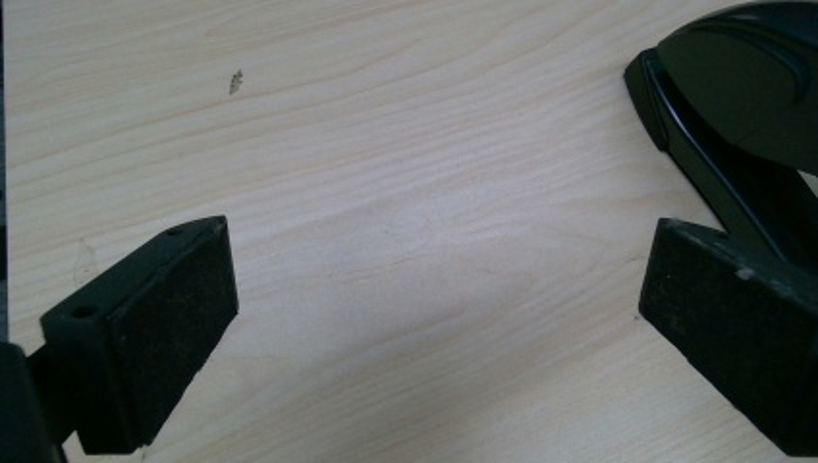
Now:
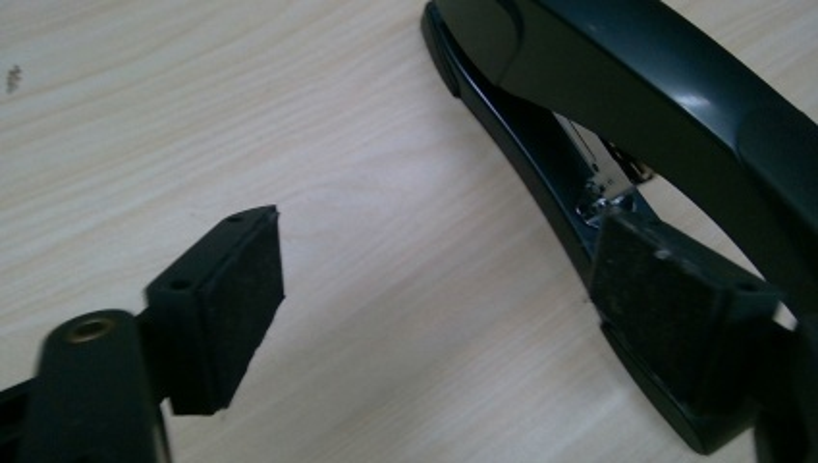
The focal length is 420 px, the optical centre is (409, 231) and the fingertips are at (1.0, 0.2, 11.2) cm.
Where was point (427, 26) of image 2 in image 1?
[637, 74]
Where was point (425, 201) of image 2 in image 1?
[629, 255]
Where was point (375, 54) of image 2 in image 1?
[576, 97]
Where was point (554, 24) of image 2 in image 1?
out of view
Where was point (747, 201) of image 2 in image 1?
out of view
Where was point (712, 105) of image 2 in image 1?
out of view
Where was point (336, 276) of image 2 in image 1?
[532, 321]
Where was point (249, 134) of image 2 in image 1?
[448, 159]
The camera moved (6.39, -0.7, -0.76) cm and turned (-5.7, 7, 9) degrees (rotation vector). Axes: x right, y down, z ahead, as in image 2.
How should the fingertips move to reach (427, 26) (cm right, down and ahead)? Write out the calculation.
Match in image 1: (637, 74)
Lens distortion: small
Without the rotation = (637, 74) rotated by (5.7, -7, -9) degrees = (554, 4)
Parallax in x = 554 - 427 = 127 px
Pixels from centre = 554 - 409 = 145 px
Depth = (focal length * move right - pixels from centre * move ahead) / parallax = (420 * 6.39 - 145 * (-0.76)) / 127 = (2683.8 - (-110.2)) / 127 = 2794 / 127 = 22.0 cm
Right of the camera ≈ 1.0 cm
Down from the camera ≈ -10.9 cm
From the fingertips = (right, down, depth) - fingertips = (1.0, -10.9, 22.0) - (1.0, 0.2, 11.2) = (0.0, -11.1, 10.8) cm
Would closing now pinch that exact spot? no
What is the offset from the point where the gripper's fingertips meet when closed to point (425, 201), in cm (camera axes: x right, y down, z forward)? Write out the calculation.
Match in image 1: (629, 255)
Lens distortion: small
Without the rotation = (629, 255) rotated by (5.7, -7, -9) degrees = (566, 184)
Parallax in x = 566 - 425 = 141 px
Pixels from centre = 566 - 409 = 157 px
Depth = (focal length * move right - pixels from centre * move ahead) / parallax = (420 * 6.39 - 157 * (-0.76)) / 141 = (2683.8 - (-119.32)) / 141 = 2803.12 / 141 = 19.9 cm
Right of the camera = (x - centre x) * depth / focal length = (425 - 409) * 19.9 / 420 = 0.8 cm
Down from the camera = (y - centre y) * depth / focal length = (201 - 231) * 19.9 / 420 = -1.4 cm
From the fingertips = (right, down, depth) - fingertips = (0.8, -1.4, 19.9) - (1.0, 0.2, 11.2) = (-0.2, -1.6, 8.7) cm
Would closing now pinch that exact spot? no
